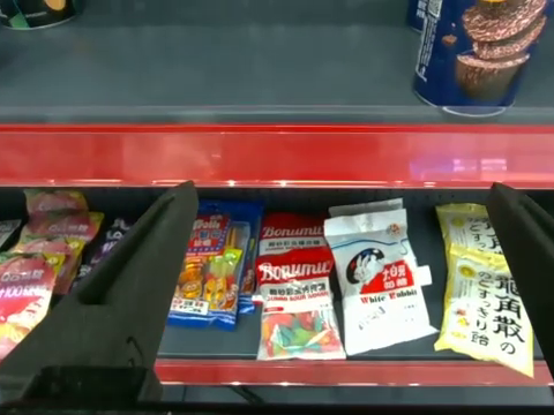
**Question:** Find the depth of the blue can at pixel x=480, y=52. Report lengths in m.
**Answer:** 0.203

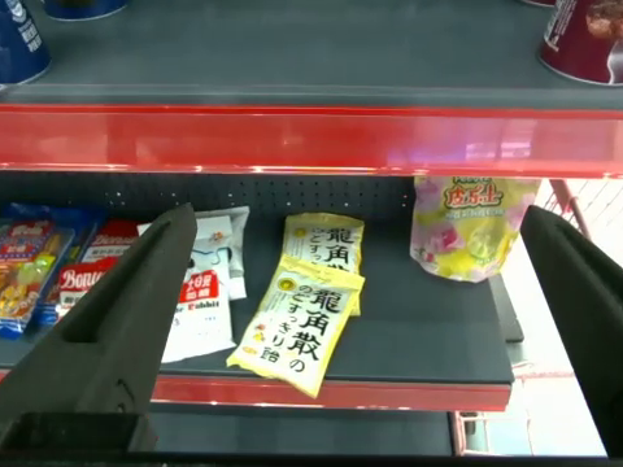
**Question:** Find the depth of the pale pouch at pixel x=471, y=221. Report lengths in m.
**Answer:** 0.611

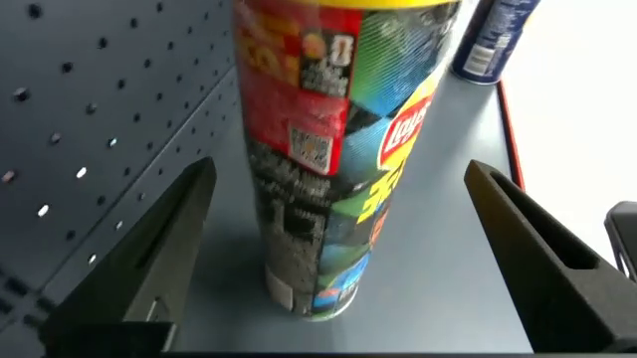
**Question:** Find the depth of the chip can at pixel x=338, y=148. Report lengths in m.
**Answer:** 0.103

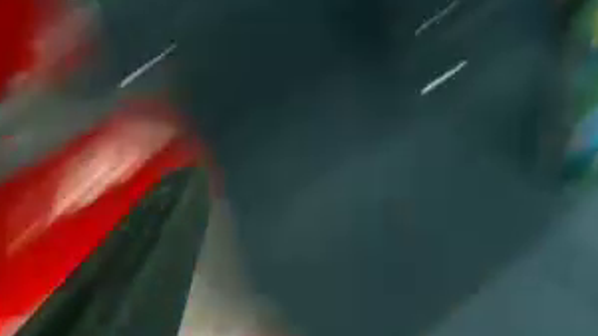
**Question:** Find the depth of point x=430, y=285. Report lengths in m.
**Answer:** 0.394

